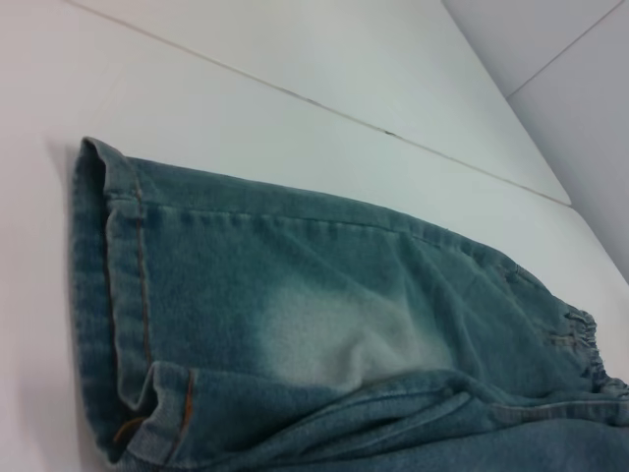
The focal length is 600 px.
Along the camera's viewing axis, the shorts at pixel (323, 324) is 341 mm out.
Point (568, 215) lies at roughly 851 mm from the camera.
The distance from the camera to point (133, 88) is 357 mm.
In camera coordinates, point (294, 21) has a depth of 595 mm.
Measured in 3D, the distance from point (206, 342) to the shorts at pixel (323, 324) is 85 mm.
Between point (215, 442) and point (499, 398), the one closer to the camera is point (215, 442).
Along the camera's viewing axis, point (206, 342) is 278 mm out.
